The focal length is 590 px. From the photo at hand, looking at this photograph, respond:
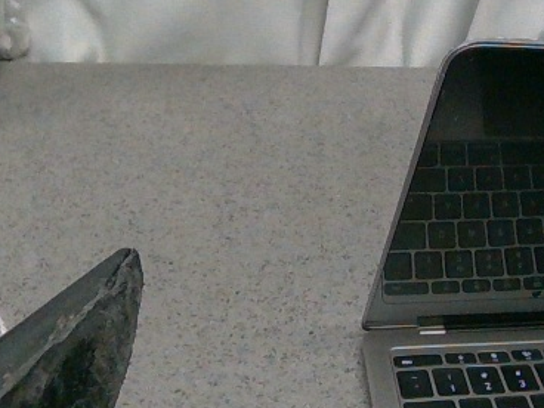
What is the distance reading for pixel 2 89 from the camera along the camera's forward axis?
58.1cm

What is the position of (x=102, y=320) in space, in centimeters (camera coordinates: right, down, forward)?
(-2.3, 1.6, 8.6)

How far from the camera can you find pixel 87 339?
0.083 meters

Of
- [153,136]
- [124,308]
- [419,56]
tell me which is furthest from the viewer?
[419,56]

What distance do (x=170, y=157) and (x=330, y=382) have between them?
245mm

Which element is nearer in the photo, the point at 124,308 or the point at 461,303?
the point at 124,308

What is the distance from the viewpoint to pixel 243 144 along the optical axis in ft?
1.675

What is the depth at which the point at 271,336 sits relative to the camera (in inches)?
13.75

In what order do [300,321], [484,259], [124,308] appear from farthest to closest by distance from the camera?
[300,321] > [484,259] > [124,308]

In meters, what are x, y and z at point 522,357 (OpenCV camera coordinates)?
(0.142, 0.087, 0.328)

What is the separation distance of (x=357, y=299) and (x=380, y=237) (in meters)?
0.064

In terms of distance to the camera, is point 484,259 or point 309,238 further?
point 309,238

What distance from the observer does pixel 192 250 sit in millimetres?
405

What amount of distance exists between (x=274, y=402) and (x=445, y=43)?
47.4 centimetres

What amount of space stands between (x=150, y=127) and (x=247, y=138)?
0.287 feet

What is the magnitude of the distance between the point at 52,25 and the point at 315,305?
467mm

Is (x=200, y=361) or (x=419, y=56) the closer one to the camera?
(x=200, y=361)

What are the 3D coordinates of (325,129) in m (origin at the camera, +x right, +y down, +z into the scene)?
(0.050, -0.068, 0.533)

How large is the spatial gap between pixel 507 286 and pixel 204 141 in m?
0.292

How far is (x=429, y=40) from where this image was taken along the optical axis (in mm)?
642

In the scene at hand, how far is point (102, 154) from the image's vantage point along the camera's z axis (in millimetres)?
495

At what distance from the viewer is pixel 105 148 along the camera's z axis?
503 mm

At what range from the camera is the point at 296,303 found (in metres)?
0.369
